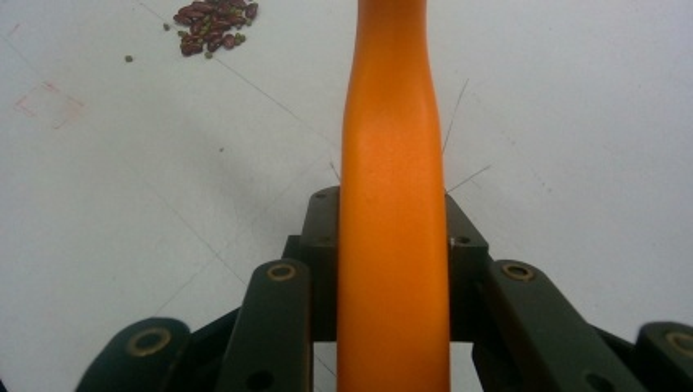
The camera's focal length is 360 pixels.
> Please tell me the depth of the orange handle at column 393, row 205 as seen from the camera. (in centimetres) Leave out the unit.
7.5
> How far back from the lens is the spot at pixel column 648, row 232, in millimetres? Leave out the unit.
184
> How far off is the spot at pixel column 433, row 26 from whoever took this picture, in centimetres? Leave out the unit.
25.4
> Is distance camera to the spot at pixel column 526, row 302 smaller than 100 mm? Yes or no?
Yes.
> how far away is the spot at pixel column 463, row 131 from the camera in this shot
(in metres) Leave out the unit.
0.216
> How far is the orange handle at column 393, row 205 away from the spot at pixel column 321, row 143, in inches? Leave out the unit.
5.8
